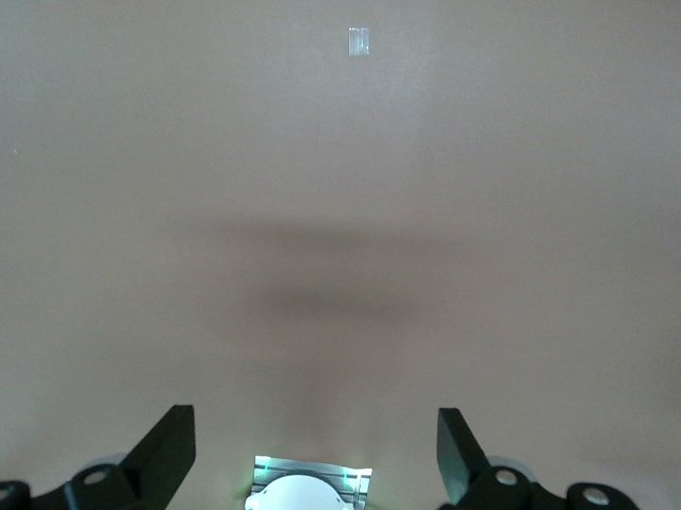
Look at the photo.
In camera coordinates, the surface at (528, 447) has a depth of 66.8 cm.
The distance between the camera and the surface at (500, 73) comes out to 50.4 cm.
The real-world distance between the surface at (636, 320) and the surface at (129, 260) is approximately 74.1 cm.
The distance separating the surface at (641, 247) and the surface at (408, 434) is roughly 44.1 cm.
